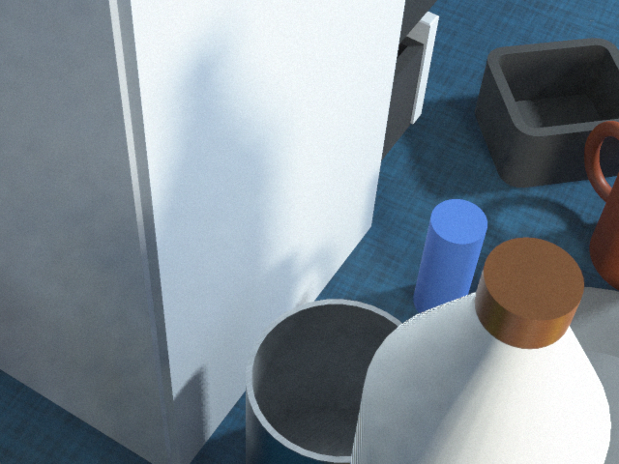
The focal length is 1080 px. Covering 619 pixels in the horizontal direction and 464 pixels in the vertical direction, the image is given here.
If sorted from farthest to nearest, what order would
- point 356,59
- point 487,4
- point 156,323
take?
point 487,4, point 356,59, point 156,323

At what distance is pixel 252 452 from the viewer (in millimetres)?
545

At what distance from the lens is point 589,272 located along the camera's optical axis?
70.8 centimetres

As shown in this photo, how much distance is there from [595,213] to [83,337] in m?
0.373

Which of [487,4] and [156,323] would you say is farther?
[487,4]

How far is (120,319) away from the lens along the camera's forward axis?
50.0 cm

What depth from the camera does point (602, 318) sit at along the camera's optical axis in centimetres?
67.0

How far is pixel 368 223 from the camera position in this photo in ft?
2.337

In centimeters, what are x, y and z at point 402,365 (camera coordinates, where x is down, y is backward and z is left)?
(4.5, -36.3, -3.1)

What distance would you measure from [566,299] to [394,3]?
0.918 feet

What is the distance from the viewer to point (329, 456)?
49.8 centimetres

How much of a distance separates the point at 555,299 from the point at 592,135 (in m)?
0.413

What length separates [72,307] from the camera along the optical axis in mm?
522

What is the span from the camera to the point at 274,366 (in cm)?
57.2

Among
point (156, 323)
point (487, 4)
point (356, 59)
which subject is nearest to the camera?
point (156, 323)

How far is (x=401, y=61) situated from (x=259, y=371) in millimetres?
244

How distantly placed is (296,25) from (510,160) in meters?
0.313

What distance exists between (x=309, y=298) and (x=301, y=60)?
0.224m

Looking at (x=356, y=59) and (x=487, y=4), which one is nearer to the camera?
(x=356, y=59)

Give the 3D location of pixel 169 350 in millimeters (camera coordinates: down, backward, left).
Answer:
(55, -505, 65)

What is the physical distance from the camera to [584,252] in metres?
0.718

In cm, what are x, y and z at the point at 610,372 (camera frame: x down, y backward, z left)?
(8.6, -65.7, -18.4)
